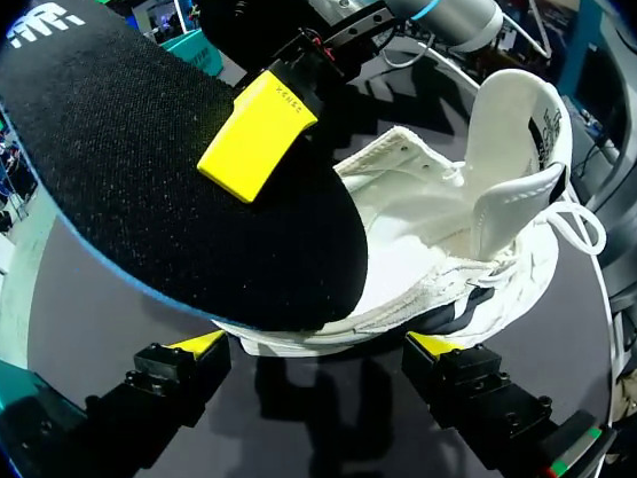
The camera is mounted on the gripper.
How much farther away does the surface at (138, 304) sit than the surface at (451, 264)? 0.118 m
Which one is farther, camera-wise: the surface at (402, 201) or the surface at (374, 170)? the surface at (402, 201)
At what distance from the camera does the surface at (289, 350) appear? 0.158 m
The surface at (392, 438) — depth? 0.127 m
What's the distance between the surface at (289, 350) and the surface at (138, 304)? 0.170 m
